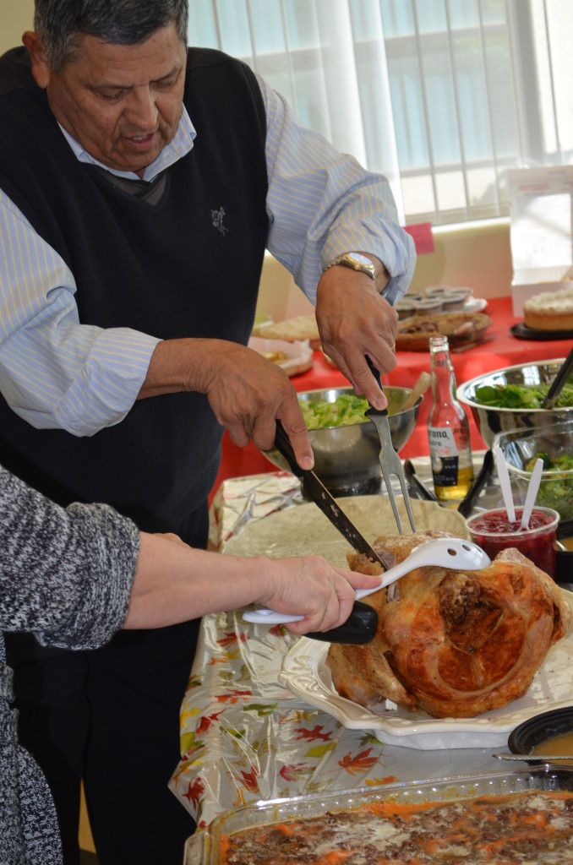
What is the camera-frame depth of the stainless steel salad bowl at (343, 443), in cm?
188.6
